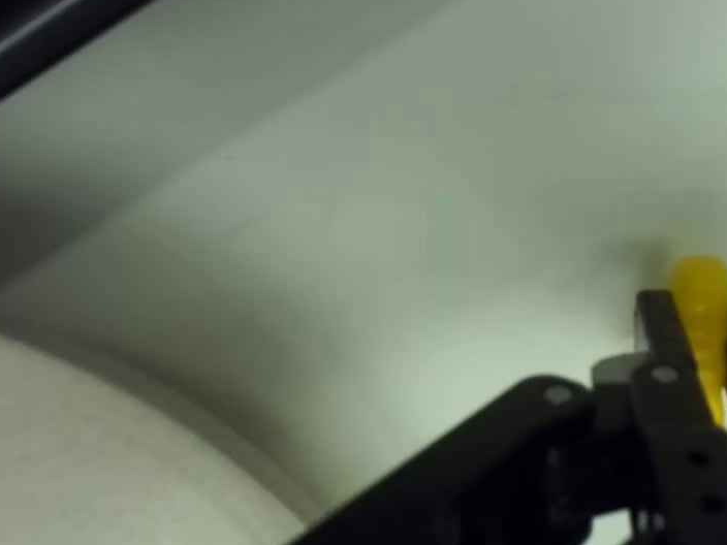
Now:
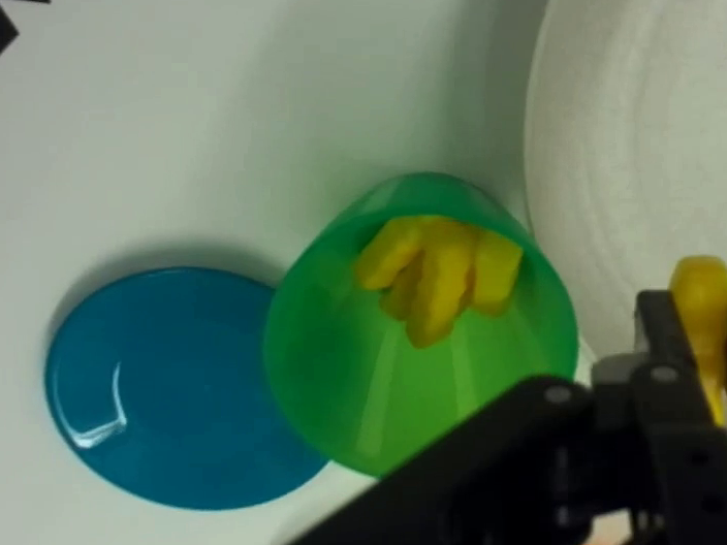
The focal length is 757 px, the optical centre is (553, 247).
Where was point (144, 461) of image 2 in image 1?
out of view
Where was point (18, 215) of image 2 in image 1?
out of view
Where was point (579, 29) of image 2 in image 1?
out of view
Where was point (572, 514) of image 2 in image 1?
on the gripper
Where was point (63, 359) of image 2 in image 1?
out of view
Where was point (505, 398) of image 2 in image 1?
on the gripper
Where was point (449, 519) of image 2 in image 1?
on the gripper
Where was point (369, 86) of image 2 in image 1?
out of view
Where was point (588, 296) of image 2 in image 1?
out of view
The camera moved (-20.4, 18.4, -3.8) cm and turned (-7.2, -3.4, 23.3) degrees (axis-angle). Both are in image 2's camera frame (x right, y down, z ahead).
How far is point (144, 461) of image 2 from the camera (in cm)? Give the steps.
Match in image 1: out of view, so can't triangulate
Depth ≈ 26.7 cm
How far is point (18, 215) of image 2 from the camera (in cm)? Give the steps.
Match in image 1: out of view, so can't triangulate
Depth ≈ 23.8 cm
